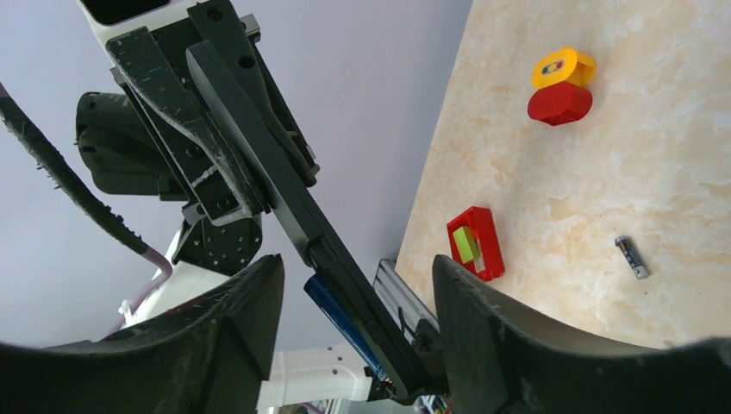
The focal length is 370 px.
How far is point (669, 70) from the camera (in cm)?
34.6
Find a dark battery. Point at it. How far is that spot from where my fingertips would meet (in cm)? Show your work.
Where the fingertips would meet: at (355, 261), depth: about 14.9 cm
Dark battery: at (622, 241), depth: about 35.4 cm
Ahead = object depth - fingertip depth = 35.4 - 14.9 = 20.5 cm
Right of the fingertips: about 25.1 cm
Down from the fingertips: about 1.1 cm
Total distance = sqrt(ahead^2 + right^2 + down^2) = sqrt(20.5^2 + 25.1^2 + 1.1^2) = 32.4 cm
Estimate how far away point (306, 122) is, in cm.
68.9
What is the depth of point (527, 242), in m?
0.471
